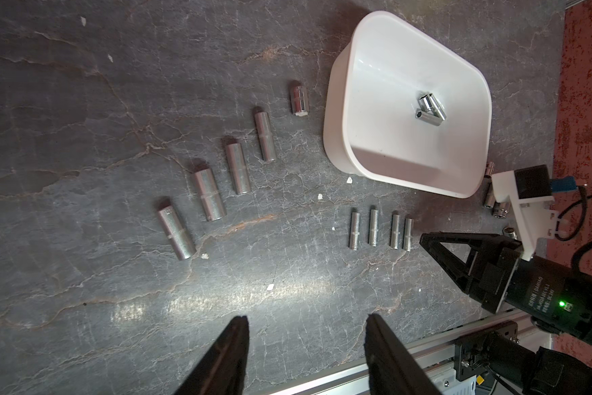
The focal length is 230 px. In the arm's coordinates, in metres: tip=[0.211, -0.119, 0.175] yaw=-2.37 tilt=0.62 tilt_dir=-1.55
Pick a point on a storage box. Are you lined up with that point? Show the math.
Storage box: at (338, 135)
Spot straight below the gripper: (239, 242)
Error right in the picture ≈ 0.090 m
Error up in the picture ≈ 0.104 m
Picture right, in the arm's axes = (cos(yaw), sin(yaw)) = (cos(-2.37), sin(-2.37)) = (-0.717, -0.697)
Picture up, in the arm's axes = (-sin(yaw), cos(yaw)) = (0.697, -0.717)
Move = error right · picture right + error up · picture up = 0.090 · (-0.717, -0.697) + 0.104 · (0.697, -0.717) = (0.008, -0.137) m
Target = tip + move = (0.211, -0.119) + (0.008, -0.137) = (0.219, -0.256) m
Distance to move = √(0.008² + (-0.137)²) = 0.137 m
Lined up (within 0.02 m)? 0.137 ≥ 0.02, so no
